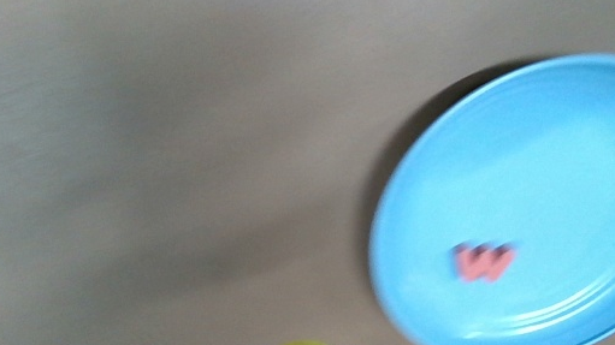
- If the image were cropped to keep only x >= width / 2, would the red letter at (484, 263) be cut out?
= no
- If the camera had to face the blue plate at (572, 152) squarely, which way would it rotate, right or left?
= right
